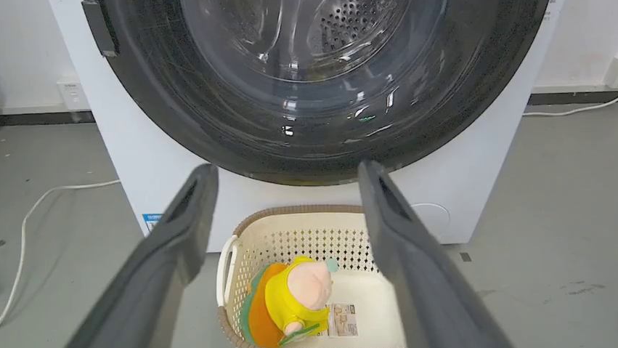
distance from the white washing machine seen at (475, 176) to the cream perforated basket seen at (242, 248) is roughly 15.4 inches
Seen from the camera, the cream perforated basket seen at (242, 248) lies at a depth of 22.6 inches.
The estimated depth of the white washing machine seen at (475, 176) from the camera is 22.7 inches.
The spot at (608, 331) sits 23.3 inches from the camera.
Seen from the camera, the spot at (301, 269) lies at a depth of 20.5 inches.
